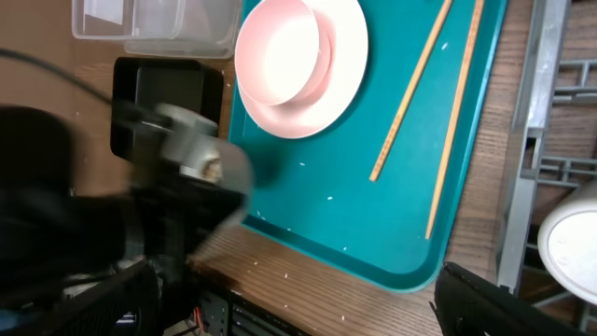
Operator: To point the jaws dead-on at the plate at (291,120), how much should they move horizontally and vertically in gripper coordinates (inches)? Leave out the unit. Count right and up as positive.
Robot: (-0.3, -1.3)
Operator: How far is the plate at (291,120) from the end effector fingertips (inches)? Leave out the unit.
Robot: 11.5
